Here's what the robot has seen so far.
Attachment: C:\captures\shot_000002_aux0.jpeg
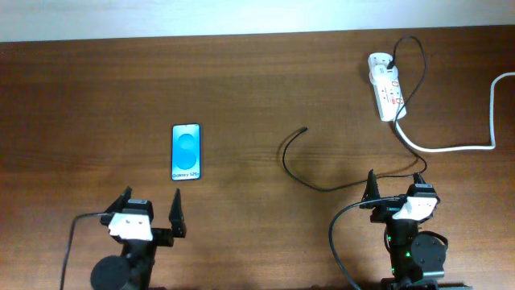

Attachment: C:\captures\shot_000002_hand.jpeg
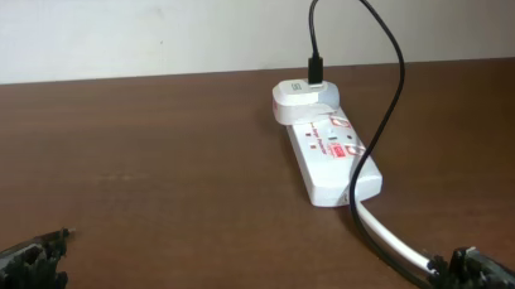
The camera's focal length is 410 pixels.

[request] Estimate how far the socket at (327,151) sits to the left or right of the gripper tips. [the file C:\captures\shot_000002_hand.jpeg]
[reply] I'd say 67 millimetres right.
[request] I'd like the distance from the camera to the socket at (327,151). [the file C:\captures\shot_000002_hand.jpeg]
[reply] 386 millimetres or so.
